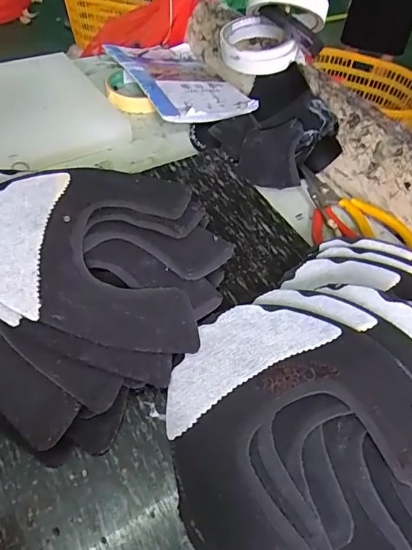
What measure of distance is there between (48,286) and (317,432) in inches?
8.10

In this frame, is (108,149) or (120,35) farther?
(120,35)

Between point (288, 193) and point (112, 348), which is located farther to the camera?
point (288, 193)

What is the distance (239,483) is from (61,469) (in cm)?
11.0

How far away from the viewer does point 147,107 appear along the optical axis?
0.549 m

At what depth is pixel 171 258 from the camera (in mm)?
345

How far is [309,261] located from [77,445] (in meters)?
0.229

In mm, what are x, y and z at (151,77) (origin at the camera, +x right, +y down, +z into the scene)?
(-70, -256, 561)

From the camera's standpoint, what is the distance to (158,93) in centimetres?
53.7

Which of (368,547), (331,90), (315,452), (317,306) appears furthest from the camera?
(331,90)

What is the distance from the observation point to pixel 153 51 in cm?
63.2

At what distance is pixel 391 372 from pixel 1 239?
28.5cm

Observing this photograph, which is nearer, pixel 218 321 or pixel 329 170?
pixel 218 321

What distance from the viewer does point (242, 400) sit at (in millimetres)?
295

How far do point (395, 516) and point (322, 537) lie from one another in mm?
43

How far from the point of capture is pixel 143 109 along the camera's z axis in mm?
550

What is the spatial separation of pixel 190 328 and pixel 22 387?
0.392ft

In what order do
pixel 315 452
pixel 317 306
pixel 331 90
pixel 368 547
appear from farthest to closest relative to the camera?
pixel 331 90 → pixel 317 306 → pixel 315 452 → pixel 368 547

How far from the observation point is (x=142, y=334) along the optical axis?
1.023 feet

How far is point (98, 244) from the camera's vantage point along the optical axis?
343 millimetres

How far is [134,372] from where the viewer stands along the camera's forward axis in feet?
0.970

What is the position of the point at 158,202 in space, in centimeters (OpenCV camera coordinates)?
(-4.1, -6.3, 37.3)

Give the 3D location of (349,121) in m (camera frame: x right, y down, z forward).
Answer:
(0.154, -0.164, 0.464)
